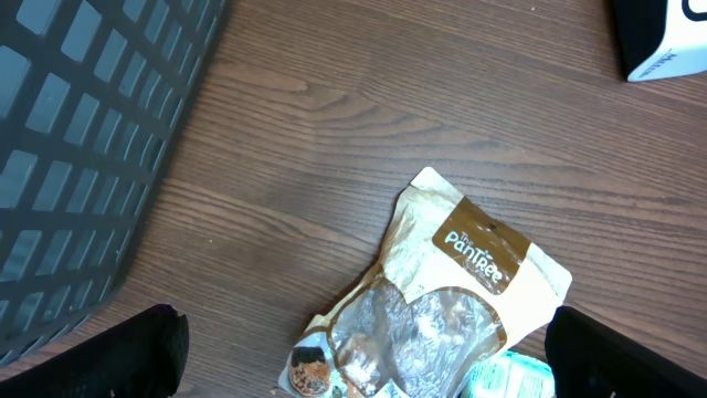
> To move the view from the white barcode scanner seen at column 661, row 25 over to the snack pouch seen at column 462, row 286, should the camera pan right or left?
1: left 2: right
1: left
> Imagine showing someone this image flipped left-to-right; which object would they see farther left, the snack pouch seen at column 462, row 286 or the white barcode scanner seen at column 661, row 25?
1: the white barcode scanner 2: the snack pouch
1: the white barcode scanner
